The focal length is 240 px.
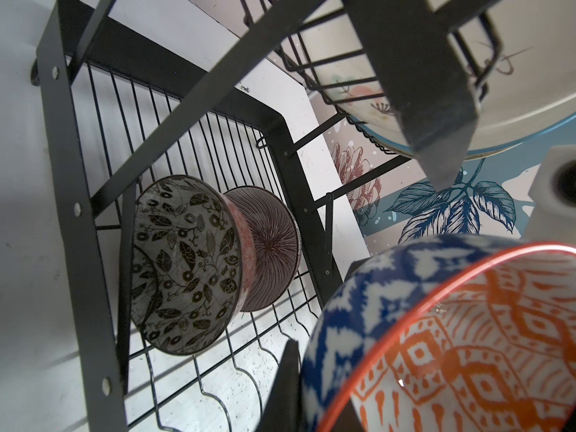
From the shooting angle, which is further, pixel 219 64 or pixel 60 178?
pixel 60 178

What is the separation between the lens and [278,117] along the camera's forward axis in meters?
0.40

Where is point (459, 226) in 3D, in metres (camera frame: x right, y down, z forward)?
(0.455, 0.025, 0.608)

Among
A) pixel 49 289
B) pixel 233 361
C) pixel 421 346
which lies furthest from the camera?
pixel 233 361

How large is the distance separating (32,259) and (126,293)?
0.09m

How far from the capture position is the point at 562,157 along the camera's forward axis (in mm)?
112

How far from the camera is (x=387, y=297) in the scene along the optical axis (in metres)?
0.06

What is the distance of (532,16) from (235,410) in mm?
347

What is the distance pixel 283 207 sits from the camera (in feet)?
0.74

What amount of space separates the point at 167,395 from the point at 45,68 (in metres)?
0.25

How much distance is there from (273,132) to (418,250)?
1.251 ft

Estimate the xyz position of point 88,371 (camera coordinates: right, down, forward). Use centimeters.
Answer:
(-11.3, 8.3, 15.1)

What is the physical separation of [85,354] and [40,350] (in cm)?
3.8

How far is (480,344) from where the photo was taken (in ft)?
0.34

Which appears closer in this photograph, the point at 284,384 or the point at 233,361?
the point at 284,384

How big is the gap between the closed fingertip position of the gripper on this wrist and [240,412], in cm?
20.6

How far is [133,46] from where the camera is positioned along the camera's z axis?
0.756ft

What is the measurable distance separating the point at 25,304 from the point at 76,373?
53 millimetres

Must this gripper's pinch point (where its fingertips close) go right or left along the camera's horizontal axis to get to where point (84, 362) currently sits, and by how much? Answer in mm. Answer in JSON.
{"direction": "left", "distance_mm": 125}

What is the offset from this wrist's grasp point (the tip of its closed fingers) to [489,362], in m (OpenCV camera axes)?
(0.083, 0.012, 0.007)

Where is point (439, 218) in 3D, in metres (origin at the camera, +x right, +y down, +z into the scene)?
(0.416, 0.005, 0.635)

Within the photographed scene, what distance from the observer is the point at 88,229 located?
0.15 m

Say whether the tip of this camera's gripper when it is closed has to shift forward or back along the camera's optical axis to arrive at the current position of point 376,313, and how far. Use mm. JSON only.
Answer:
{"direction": "back", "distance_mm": 38}

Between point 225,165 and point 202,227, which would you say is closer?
point 202,227

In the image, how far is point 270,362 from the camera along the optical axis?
0.29 m

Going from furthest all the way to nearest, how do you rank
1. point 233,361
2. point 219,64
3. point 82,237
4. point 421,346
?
point 233,361, point 82,237, point 421,346, point 219,64

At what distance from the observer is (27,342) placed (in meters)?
0.16
